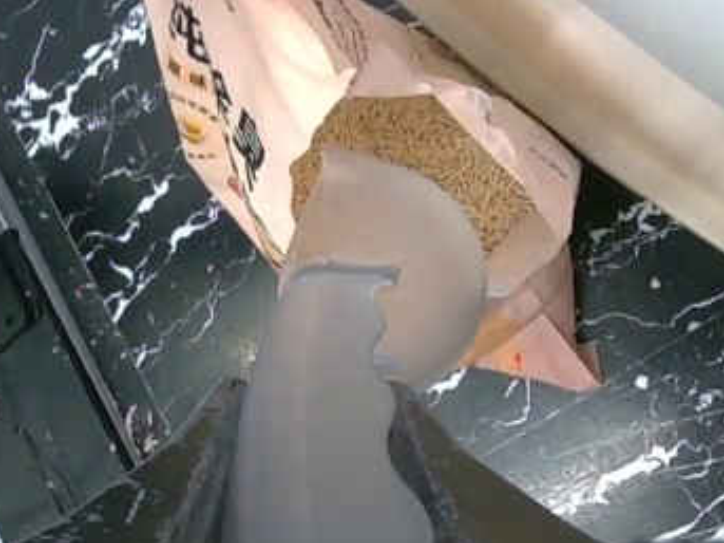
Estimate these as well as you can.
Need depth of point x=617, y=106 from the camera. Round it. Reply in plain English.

Measured from the camera, point x=617, y=106 is 31 cm away.

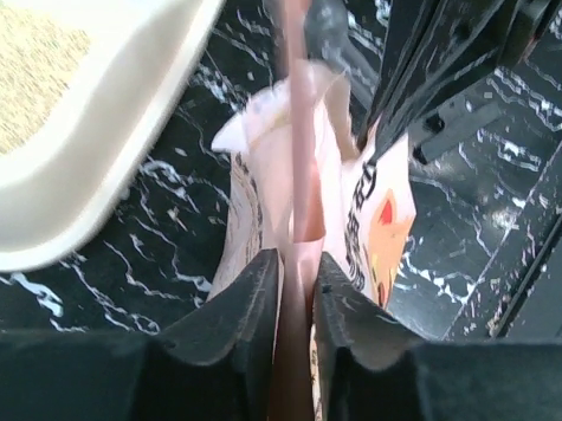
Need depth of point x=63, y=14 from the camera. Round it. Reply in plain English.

Measured from the camera, point x=63, y=14 is 45 cm away.

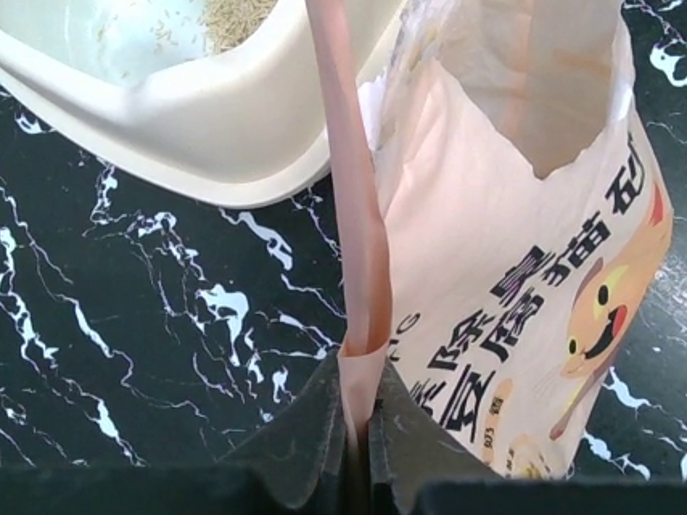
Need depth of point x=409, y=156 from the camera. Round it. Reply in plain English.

Measured from the camera, point x=409, y=156 is 14 cm away.

